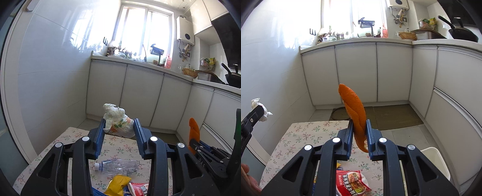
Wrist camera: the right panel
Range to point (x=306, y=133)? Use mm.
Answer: It's 423 mm away.
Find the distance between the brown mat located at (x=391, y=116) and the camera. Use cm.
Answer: I'd estimate 92.4 cm.
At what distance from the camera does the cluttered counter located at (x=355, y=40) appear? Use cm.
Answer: It's about 72.8 cm away.
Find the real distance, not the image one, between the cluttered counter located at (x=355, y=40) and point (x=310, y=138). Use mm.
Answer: About 843 mm apart.
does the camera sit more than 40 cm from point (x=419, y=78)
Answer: Yes.
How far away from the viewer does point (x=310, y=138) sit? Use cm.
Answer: Depth: 39.2 cm.
